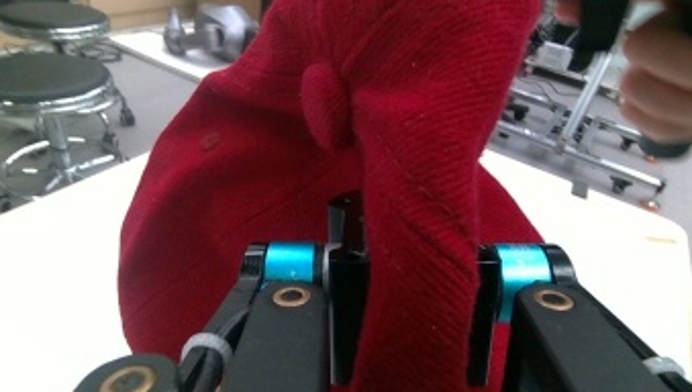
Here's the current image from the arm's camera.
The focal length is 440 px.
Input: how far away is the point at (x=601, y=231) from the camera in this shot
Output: Around 0.522 m.
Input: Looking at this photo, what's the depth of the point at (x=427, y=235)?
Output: 0.073 m, roughly.
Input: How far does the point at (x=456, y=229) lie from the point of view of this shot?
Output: 0.073 m or so.
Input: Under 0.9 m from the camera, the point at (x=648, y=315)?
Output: Yep
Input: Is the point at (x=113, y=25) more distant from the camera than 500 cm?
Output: Nope
